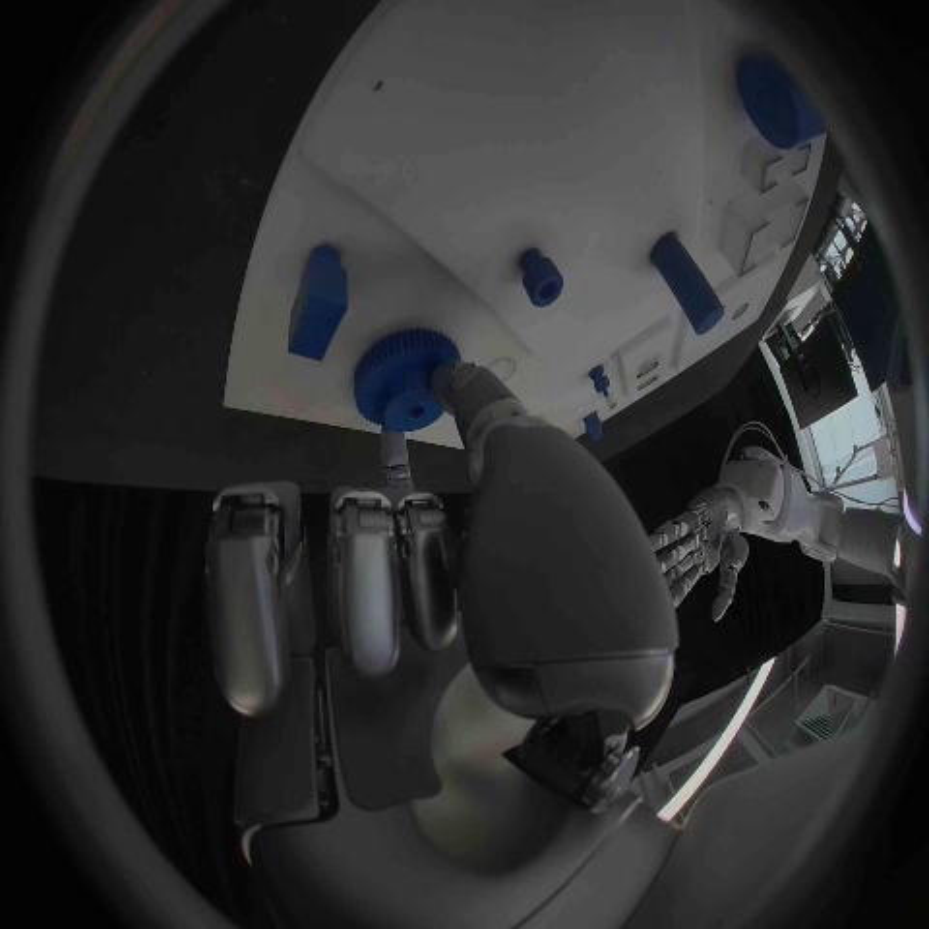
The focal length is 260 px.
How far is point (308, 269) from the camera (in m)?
0.064
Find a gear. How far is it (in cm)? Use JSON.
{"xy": [401, 374], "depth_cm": 12.0}
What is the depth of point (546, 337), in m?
0.129
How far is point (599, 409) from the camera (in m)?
0.288
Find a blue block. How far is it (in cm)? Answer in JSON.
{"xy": [320, 299], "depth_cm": 6.1}
